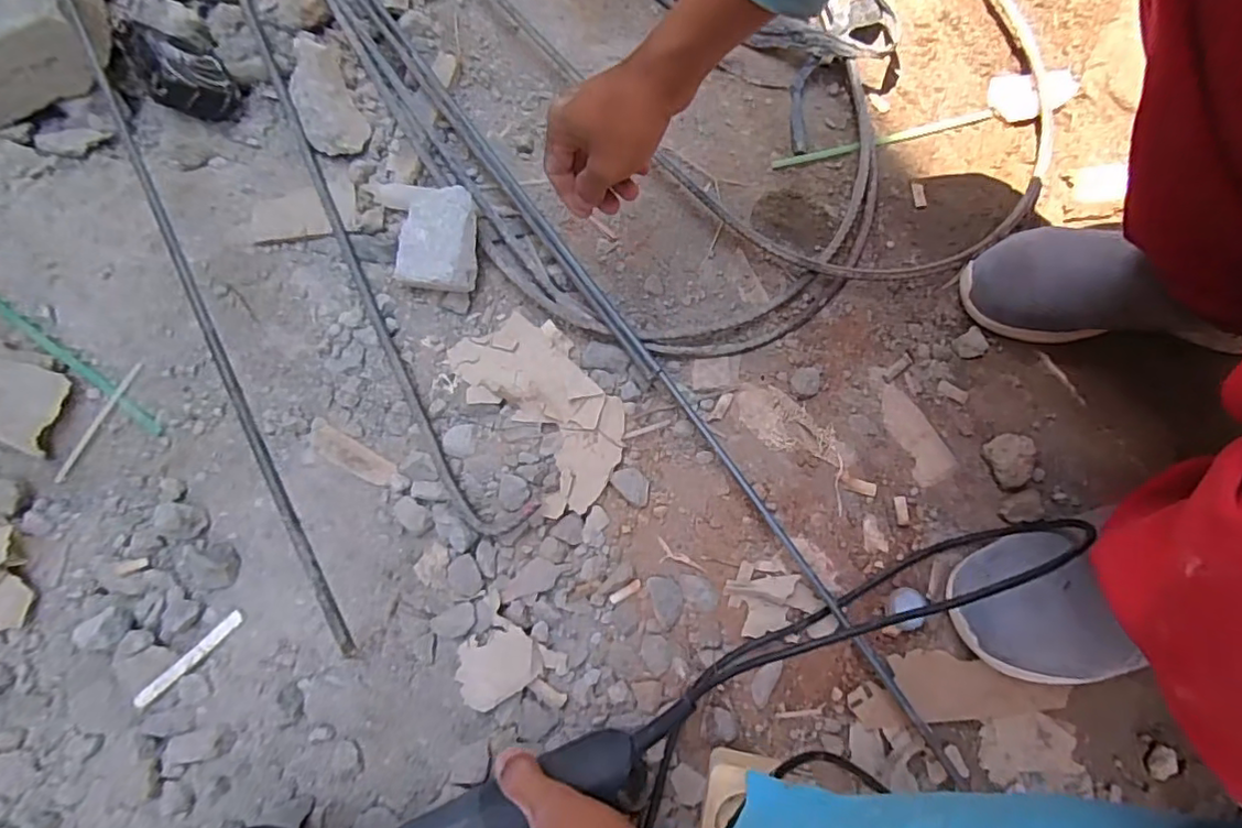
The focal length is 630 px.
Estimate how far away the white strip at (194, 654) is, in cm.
47.3
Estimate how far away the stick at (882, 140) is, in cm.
64.2
